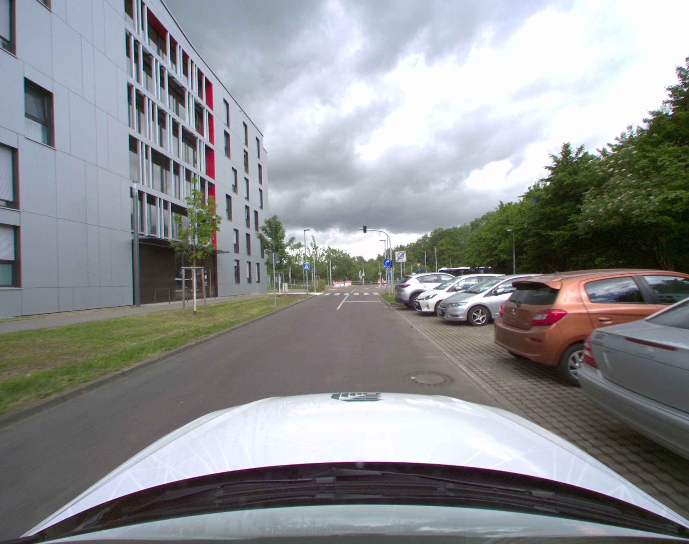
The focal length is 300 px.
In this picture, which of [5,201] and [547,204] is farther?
[547,204]

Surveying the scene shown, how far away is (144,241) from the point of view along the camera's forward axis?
16.9m

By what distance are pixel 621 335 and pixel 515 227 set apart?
15747mm

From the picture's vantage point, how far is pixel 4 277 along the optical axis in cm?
1115

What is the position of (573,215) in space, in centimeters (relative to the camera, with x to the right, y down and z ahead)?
(983, -240, 1285)

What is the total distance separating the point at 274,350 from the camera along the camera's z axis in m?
6.65

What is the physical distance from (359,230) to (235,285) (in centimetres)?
1236

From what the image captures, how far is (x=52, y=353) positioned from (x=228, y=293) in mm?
21295

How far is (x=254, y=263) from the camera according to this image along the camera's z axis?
32.2 meters

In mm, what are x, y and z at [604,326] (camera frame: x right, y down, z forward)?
(2272, 470, 2580)

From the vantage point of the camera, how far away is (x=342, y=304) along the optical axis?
62.3 feet

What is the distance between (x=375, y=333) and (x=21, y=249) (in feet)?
43.4

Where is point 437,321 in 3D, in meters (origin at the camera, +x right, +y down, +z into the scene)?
(3.10, 1.62, 9.99)

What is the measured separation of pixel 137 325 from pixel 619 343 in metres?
10.4

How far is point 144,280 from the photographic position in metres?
17.5

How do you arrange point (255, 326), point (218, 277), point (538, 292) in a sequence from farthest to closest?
point (218, 277), point (255, 326), point (538, 292)

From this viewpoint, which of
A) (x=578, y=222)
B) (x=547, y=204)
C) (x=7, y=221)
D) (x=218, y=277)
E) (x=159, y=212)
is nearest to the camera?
(x=7, y=221)

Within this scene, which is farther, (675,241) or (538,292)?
(675,241)

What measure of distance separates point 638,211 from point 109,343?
51.0ft

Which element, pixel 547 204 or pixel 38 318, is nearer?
pixel 38 318

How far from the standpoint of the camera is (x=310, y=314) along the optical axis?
13.6 meters

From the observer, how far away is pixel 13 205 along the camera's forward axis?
1149 centimetres

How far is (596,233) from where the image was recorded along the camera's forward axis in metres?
13.2
